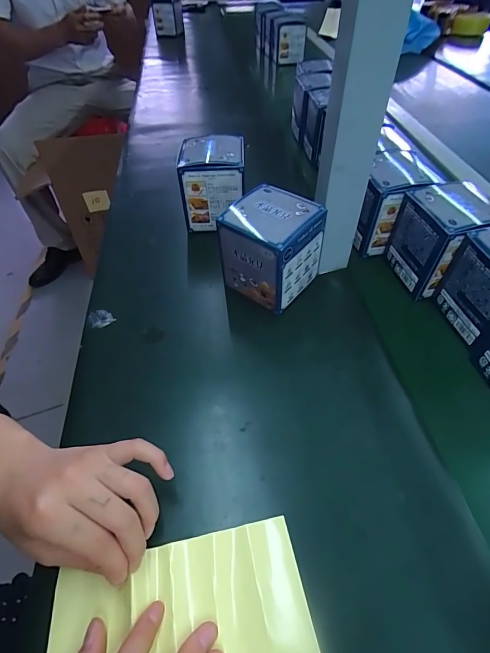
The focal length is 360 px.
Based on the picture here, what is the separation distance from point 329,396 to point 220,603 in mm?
172

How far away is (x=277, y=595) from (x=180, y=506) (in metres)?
0.089

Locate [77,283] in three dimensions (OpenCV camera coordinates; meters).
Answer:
(-0.725, -0.184, 1.535)

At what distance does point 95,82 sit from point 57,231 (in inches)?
25.62

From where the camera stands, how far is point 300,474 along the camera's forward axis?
284 millimetres

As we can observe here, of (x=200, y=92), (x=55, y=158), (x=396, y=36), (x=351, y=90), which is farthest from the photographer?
(x=55, y=158)

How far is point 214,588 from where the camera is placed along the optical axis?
0.767 feet

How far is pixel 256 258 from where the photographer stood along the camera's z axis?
13.70 inches

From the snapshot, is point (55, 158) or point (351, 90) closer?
point (351, 90)

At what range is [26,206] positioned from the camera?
1.381 m

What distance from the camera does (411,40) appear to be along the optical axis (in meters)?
1.102

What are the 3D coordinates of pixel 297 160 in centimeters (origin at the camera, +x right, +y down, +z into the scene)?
(10.1, -31.9, 68.2)

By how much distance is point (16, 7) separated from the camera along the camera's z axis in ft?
4.316

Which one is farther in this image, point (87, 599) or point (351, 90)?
point (351, 90)

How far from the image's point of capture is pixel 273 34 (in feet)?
3.790

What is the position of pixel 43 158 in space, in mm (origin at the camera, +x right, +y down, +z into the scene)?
(-673, -563, 1187)

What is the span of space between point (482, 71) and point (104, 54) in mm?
1455

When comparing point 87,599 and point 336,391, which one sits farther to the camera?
point 336,391

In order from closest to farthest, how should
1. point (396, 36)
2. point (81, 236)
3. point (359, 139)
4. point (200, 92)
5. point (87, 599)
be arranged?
point (87, 599), point (396, 36), point (359, 139), point (200, 92), point (81, 236)

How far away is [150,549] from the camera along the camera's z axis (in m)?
0.248

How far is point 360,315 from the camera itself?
40.0 centimetres

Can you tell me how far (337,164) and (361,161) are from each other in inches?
0.91

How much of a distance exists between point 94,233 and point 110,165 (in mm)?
283
